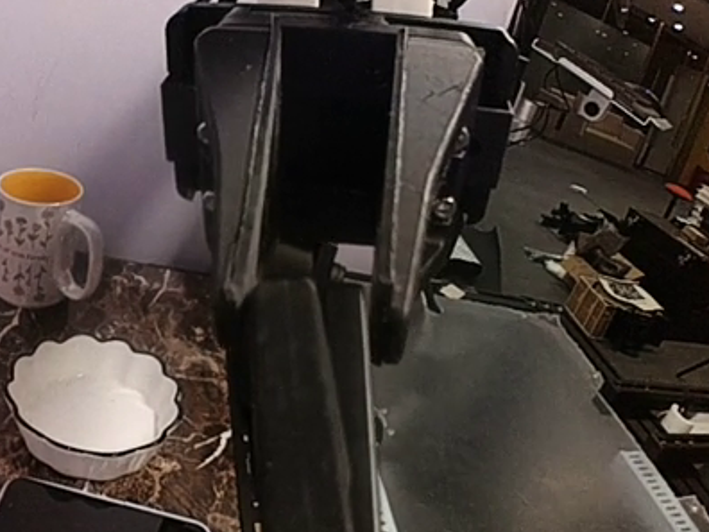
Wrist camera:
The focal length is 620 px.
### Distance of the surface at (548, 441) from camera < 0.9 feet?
no

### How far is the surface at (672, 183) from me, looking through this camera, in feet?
16.4 feet

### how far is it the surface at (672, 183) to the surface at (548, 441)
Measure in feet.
16.9 feet

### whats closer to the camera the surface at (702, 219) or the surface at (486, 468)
the surface at (486, 468)

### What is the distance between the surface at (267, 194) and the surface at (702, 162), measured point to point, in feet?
18.9 feet

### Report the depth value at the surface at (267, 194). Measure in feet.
0.4 feet

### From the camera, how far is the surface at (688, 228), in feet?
11.5 feet

